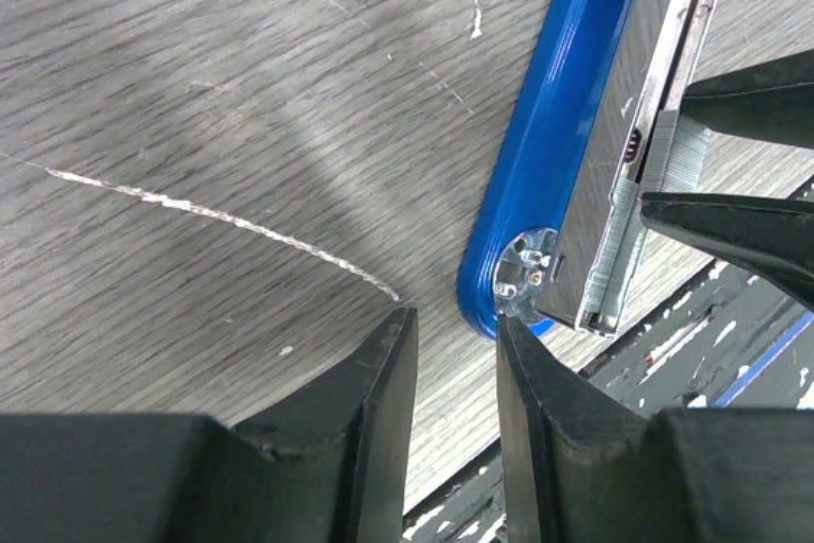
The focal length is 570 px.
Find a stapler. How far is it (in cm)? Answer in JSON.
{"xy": [598, 133], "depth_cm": 14.2}
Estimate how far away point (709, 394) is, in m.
0.23
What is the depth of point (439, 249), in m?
0.15
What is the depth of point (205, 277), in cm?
12.4
